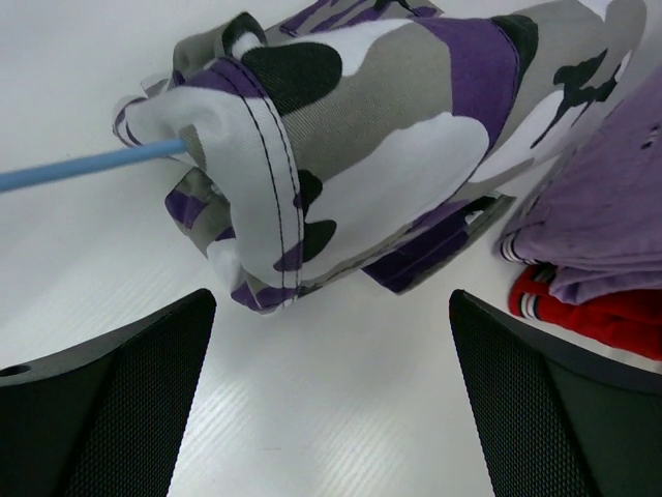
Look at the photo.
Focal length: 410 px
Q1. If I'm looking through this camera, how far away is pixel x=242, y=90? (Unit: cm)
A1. 10.7

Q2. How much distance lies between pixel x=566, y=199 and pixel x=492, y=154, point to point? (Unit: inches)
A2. 5.8

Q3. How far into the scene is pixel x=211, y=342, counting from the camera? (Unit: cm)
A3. 29.6

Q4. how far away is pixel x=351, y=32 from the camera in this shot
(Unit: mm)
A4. 127

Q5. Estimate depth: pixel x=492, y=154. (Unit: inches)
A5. 7.1

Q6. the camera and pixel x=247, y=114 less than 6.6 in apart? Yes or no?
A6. yes

